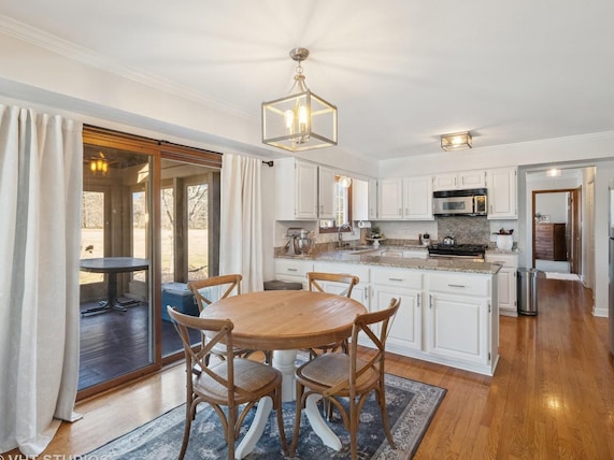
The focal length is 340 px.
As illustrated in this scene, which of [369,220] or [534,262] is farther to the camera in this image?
[534,262]

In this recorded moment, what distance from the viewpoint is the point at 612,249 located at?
3.22 metres

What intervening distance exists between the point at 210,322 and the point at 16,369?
142 cm

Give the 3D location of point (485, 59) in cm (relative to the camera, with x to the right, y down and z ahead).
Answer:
(123, -118, 235)

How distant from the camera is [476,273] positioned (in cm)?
289

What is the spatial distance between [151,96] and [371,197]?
4077 millimetres

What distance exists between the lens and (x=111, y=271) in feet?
9.18

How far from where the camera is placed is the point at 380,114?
3500mm

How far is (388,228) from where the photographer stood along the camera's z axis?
639cm

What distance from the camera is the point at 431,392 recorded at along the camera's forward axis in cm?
262

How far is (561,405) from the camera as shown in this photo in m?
2.43

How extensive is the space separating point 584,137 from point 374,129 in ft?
8.77

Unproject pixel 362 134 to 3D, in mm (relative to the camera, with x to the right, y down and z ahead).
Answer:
(706, -1207, 4278)

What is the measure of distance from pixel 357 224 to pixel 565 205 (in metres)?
6.51

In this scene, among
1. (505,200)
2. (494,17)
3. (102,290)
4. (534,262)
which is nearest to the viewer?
(494,17)

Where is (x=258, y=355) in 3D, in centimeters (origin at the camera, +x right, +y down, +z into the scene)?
(-48, 124, 333)

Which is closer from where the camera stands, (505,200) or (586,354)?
(586,354)

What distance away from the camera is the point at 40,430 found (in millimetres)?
2041

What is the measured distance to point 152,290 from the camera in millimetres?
2951

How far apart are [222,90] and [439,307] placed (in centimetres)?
271

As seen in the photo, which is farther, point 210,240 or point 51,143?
point 210,240

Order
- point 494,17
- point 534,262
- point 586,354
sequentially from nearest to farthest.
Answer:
point 494,17
point 586,354
point 534,262

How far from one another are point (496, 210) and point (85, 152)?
5.13 m
